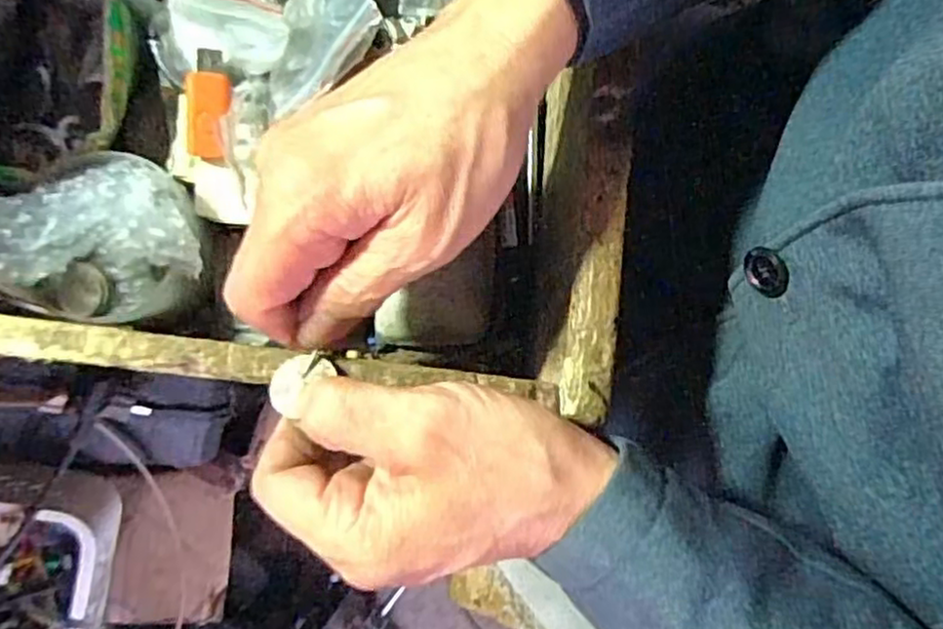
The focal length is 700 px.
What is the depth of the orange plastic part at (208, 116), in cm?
33.0
